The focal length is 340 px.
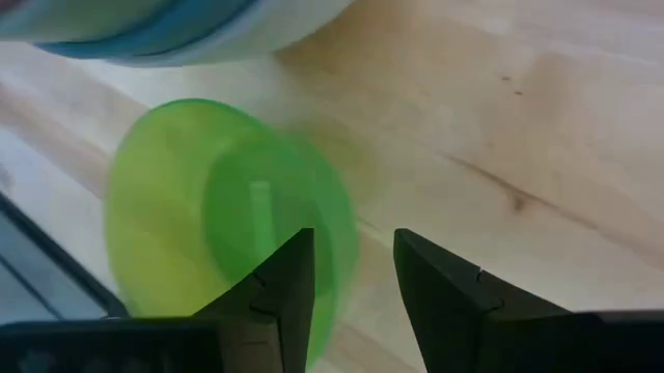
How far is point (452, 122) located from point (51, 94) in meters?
0.273

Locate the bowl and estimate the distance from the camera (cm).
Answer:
[224, 217], 18.1 cm

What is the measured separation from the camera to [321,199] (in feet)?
0.481

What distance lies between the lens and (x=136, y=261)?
163 millimetres

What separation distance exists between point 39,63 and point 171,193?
0.551ft

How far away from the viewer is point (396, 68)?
132 millimetres

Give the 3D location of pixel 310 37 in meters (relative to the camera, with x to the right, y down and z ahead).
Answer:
(-0.008, -0.064, 0.146)

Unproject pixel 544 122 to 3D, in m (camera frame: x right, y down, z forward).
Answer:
(0.073, -0.021, 0.114)

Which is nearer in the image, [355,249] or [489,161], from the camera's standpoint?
[489,161]

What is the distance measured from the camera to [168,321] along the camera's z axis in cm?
3.5

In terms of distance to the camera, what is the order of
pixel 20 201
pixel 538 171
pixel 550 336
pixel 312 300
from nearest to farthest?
pixel 550 336 < pixel 312 300 < pixel 538 171 < pixel 20 201

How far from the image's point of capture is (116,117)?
21.2cm

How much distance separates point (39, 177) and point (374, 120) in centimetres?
27.8

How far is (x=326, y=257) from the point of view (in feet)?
0.503

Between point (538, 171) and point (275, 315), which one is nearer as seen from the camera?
point (275, 315)

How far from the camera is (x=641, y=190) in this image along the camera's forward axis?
10.5 centimetres

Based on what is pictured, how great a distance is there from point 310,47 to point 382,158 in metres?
0.057

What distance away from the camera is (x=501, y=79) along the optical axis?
4.62 inches
